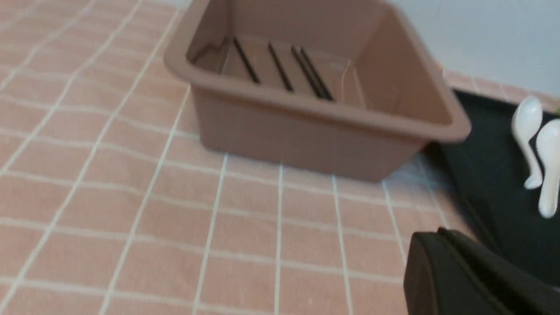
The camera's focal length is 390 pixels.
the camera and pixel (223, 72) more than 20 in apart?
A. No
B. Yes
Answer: A
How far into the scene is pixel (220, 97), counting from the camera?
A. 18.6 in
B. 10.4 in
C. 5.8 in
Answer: B
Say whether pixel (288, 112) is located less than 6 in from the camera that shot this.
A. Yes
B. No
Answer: B
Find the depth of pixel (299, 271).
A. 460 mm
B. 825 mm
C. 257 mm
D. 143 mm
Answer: C
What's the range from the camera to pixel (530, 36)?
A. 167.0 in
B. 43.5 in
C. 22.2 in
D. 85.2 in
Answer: C
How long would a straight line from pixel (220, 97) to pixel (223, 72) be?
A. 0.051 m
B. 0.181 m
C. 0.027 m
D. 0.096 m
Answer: B
